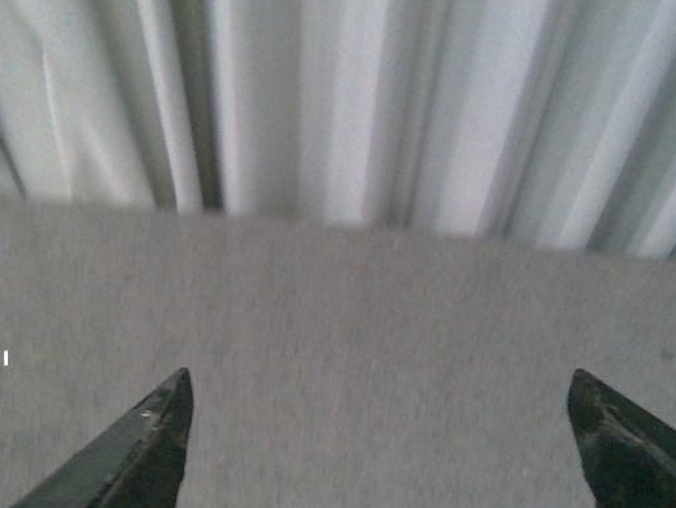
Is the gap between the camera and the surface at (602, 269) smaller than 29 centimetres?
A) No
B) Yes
A
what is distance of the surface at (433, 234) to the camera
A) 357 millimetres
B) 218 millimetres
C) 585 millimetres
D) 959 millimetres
C
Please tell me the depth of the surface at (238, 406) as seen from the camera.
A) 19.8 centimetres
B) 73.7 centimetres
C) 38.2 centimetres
C
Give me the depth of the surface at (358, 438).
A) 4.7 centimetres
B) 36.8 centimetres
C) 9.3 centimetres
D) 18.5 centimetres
B
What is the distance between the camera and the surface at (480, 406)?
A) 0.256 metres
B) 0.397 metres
B
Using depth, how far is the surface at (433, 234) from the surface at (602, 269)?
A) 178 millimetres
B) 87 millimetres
A
